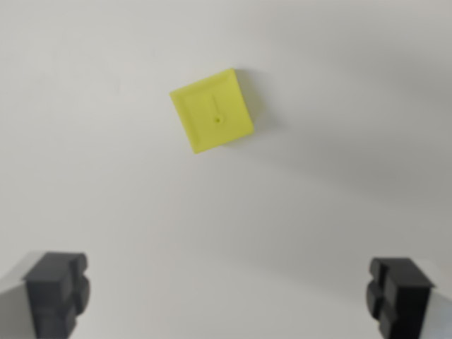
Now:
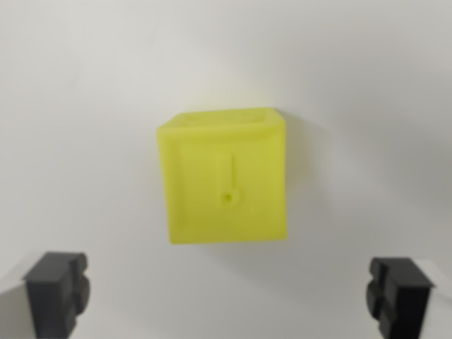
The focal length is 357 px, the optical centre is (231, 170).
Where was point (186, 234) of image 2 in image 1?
[201, 146]
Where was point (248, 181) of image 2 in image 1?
[225, 107]
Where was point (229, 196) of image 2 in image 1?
[218, 119]
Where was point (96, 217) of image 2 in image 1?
[152, 168]
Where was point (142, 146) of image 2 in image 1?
[166, 116]
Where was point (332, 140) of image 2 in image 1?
[274, 78]
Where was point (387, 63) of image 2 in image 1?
[290, 22]
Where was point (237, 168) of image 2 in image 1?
[217, 101]
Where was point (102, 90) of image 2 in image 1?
[135, 90]
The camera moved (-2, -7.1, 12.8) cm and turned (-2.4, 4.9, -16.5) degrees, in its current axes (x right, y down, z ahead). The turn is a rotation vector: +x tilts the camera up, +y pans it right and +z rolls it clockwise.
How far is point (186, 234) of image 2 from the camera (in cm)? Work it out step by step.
Match in image 1: (201, 146)
Lens distortion: small
Corrected for the turn = (201, 146) rotated by (2.4, -4.9, 16.5) degrees = (181, 119)
Parallax in y = 119 − 234 = -115 px
Pixels from centre = 119 − 170 = -51 px
Depth = (focal length × move down − pixels from centre × move ahead) ÷ parallax = (357 × (-7.1) − (-51) × 12.8) ÷ (-115) = (-2534.7 − (-652.8)) ÷ (-115) = -1881.9 ÷ (-115) = 16.4 cm
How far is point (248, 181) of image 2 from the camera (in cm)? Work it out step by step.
Match in image 1: (225, 107)
Lens distortion: small
Corrected for the turn = (225, 107) rotated by (2.4, -4.9, 16.5) degrees = (215, 88)
Parallax in y = 88 − 181 = -93 px
Pixels from centre = 88 − 170 = -82 px
Depth = (focal length × move down − pixels from centre × move ahead) ÷ parallax = (357 × (-7.1) − (-82) × 12.8) ÷ (-93) = (-2534.7 − (-1049.6)) ÷ (-93) = -1485.1 ÷ (-93) = 16.0 cm
